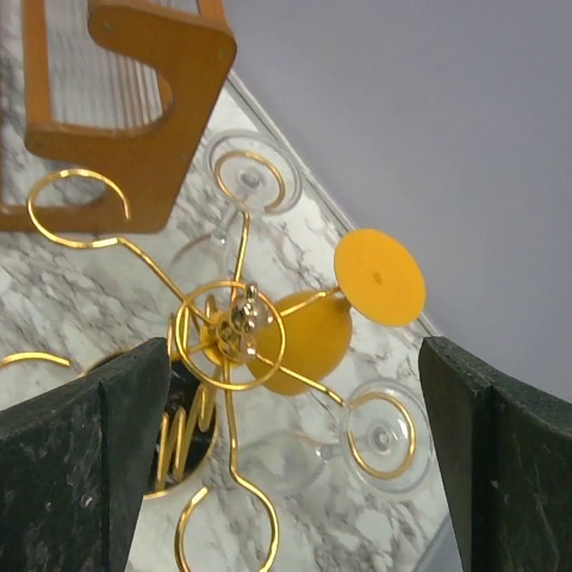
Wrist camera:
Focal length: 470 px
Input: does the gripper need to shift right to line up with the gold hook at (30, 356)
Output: no
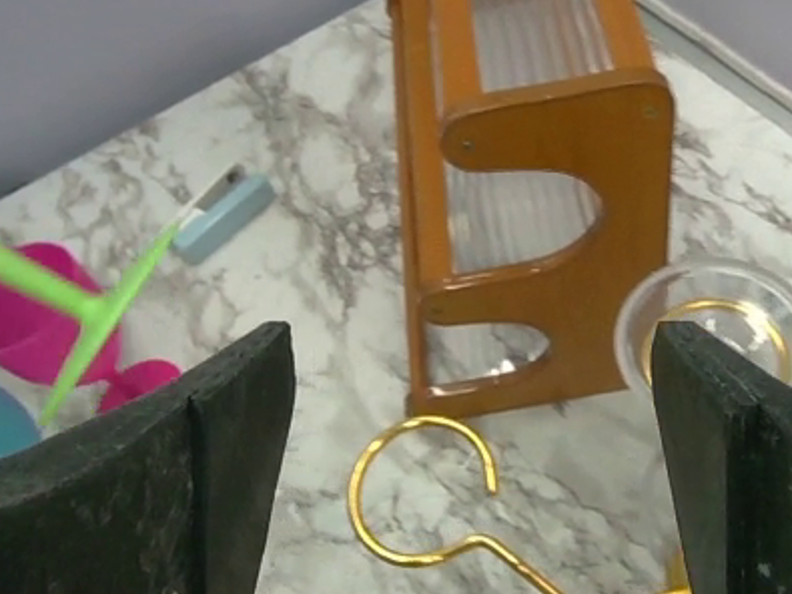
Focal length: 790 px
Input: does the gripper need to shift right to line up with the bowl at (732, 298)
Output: yes
